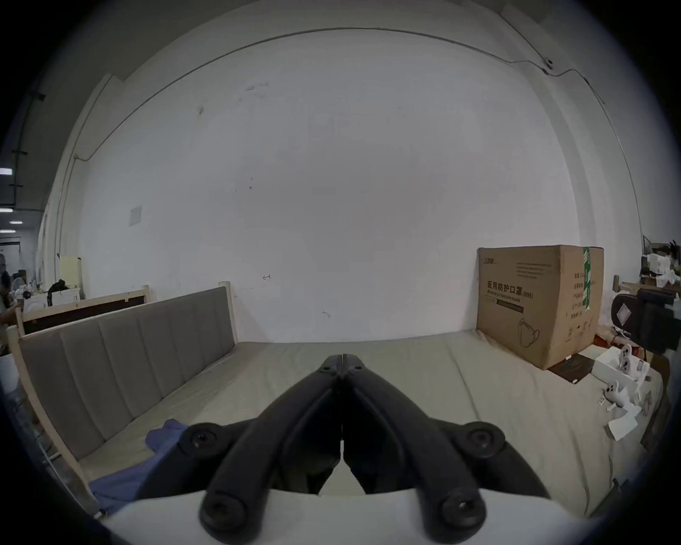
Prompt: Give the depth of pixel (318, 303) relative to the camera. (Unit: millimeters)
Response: About 1096 mm.

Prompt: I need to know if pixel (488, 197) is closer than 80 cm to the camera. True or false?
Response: False.

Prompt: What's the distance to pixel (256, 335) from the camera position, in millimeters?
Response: About 1127 mm.

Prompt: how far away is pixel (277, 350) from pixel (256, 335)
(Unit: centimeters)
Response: About 22.2 cm.

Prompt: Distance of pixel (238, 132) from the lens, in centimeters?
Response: About 103.9 cm.

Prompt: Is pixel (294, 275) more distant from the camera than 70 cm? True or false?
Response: True.

